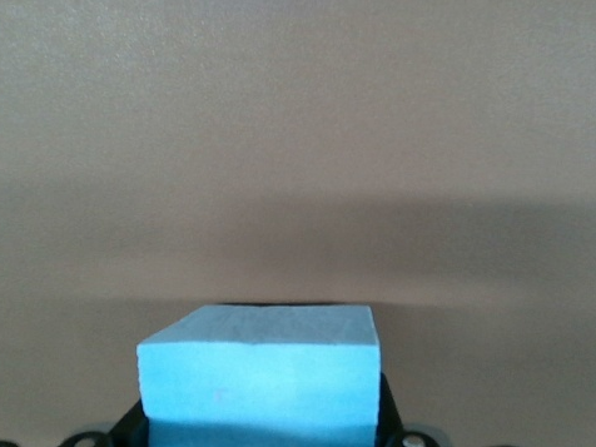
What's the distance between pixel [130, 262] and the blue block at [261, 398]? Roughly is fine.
~9 centimetres

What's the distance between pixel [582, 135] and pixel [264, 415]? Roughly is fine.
~14 centimetres

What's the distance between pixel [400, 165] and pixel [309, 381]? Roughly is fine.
~9 centimetres

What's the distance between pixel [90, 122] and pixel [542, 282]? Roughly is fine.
~18 centimetres

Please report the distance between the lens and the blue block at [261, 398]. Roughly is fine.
~12 centimetres

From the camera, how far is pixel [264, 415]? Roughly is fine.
~12 centimetres

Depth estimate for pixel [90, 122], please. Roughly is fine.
~17 centimetres

